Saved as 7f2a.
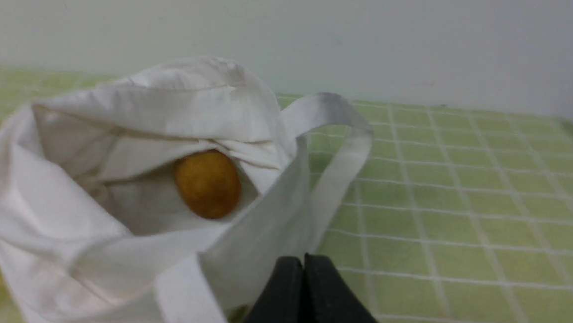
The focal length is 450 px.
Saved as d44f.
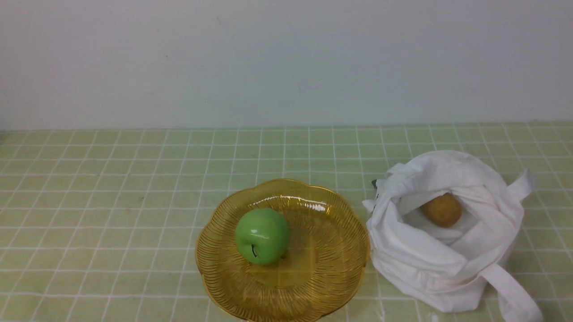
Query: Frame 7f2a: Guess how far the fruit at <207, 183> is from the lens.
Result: 13.9 inches
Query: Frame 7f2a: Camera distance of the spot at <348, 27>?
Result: 21.0 inches
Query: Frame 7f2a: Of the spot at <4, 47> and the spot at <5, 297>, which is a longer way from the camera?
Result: the spot at <4, 47>
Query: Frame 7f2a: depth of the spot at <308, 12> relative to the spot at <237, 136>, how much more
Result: 5.8 inches
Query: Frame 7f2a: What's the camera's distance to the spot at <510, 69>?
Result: 22.0 inches
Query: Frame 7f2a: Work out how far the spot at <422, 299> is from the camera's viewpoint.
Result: 12.3 inches
